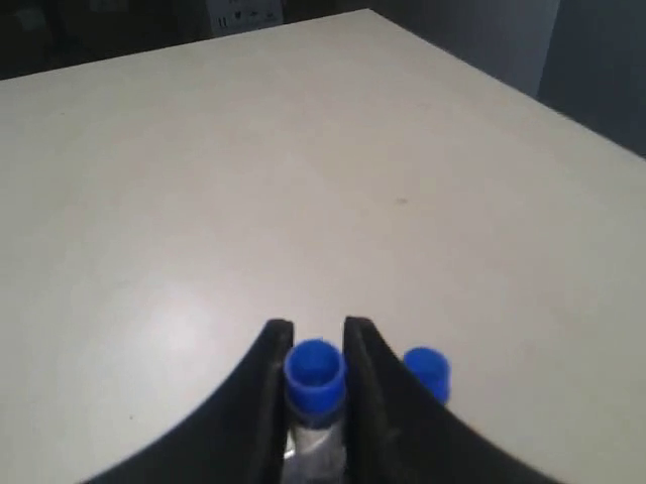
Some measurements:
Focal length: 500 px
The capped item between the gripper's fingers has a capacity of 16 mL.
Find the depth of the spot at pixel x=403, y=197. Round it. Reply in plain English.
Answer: The camera sees the spot at pixel x=403, y=197 at a depth of 0.38 m.
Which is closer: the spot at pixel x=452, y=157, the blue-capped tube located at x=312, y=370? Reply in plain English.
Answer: In the depth comparison of the spot at pixel x=452, y=157 and the blue-capped tube located at x=312, y=370, the closer one is the blue-capped tube located at x=312, y=370.
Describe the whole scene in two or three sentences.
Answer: Two dark gripper fingers reach in from the bottom of the view, with a blue-capped item between their tips. Another blue-topped item is partly hidden behind the right finger. A mostly bare, pale beige table fills most of the view, with darker areas beyond its edges.
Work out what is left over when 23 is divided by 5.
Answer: Dividing 23 by 5 leaves a remainder of 3.
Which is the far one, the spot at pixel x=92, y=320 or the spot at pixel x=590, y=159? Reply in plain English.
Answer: Comparing the spot at pixel x=92, y=320 with the spot at pixel x=590, y=159, the object at greater depth is the spot at pixel x=590, y=159.
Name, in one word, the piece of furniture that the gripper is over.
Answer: Table
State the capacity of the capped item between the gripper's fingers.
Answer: 16 mL
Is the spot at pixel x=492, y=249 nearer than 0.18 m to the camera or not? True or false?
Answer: False.
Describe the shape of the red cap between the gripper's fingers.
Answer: It's round, but blue, not red.
